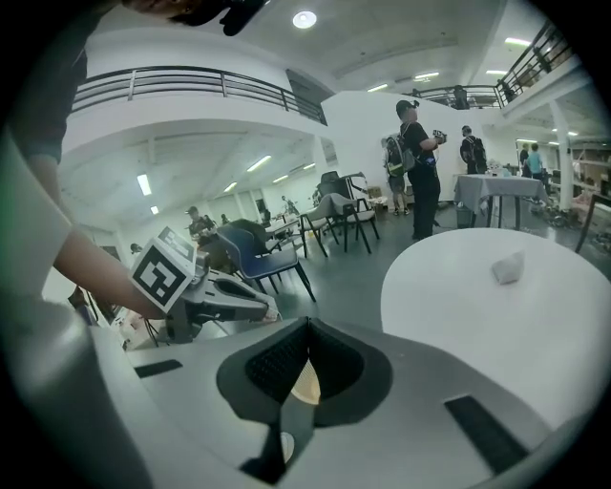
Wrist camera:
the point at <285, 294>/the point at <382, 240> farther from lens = the point at <382, 240>
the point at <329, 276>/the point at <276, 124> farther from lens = the point at <276, 124>
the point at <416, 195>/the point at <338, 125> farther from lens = the point at <338, 125>
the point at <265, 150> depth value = 3.75 m
